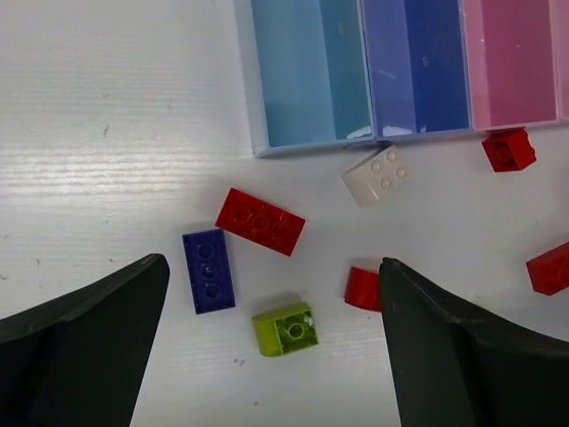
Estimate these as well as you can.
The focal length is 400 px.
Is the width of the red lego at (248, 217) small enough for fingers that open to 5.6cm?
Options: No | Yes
Yes
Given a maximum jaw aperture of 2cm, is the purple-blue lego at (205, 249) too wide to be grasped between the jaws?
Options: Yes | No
Yes
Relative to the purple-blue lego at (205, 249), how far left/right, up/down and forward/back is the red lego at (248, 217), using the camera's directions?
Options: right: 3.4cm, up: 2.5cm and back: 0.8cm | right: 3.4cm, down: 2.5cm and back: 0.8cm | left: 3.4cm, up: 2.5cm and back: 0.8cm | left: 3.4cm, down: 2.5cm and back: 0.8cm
right: 3.4cm, up: 2.5cm and back: 0.8cm
